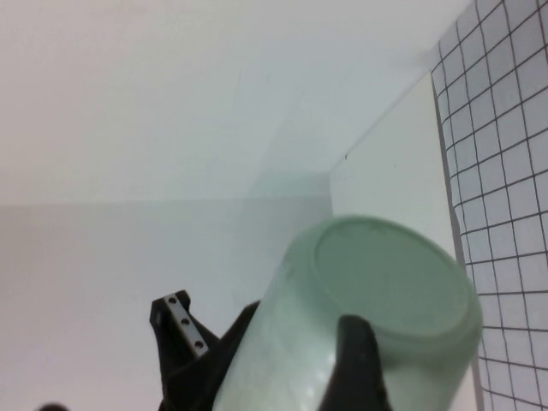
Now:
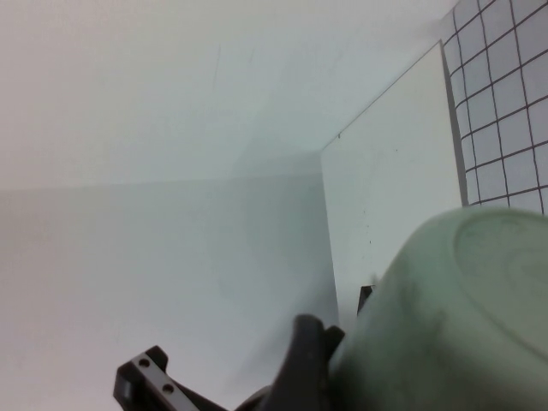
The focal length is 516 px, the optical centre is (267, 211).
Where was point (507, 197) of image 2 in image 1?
[482, 196]
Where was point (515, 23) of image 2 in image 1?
[486, 51]
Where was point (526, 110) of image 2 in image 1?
[495, 122]
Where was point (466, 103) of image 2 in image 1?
[449, 119]
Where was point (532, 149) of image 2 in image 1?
[500, 155]
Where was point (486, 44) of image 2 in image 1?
[465, 69]
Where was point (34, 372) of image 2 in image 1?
[60, 369]
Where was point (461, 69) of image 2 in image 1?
[445, 91]
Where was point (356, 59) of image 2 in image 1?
[358, 84]
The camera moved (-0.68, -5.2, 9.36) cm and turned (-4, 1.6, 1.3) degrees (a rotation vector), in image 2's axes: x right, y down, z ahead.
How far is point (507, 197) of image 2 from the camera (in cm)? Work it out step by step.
Match in image 1: (482, 196)
Lens distortion: small
With the camera's turn undone = (482, 196) rotated by (4, -1.6, -1.3) degrees = (465, 155)
Disparity in x = 465 - 507 = -42 px
Pixels from centre = 465 - 267 = 198 px
Depth = (focal length * move right - pixels from centre * move ahead) / disparity = (516 * (-0.68) - 198 * 9.36) / (-42) = (-350.88 - 1853.28) / (-42) = -2204.16 / (-42) = 52.5 cm
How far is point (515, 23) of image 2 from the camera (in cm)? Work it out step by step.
Match in image 1: (486, 51)
Lens distortion: small
With the camera's turn undone = (486, 51) rotated by (4, -1.6, -1.3) degrees = (470, 8)
Disparity in x = 470 - 515 = -45 px
Pixels from centre = 470 - 267 = 203 px
Depth = (focal length * move right - pixels from centre * move ahead) / disparity = (516 * (-0.68) - 203 * 9.36) / (-45) = (-350.88 - 1900.08) / (-45) = -2250.96 / (-45) = 50.0 cm
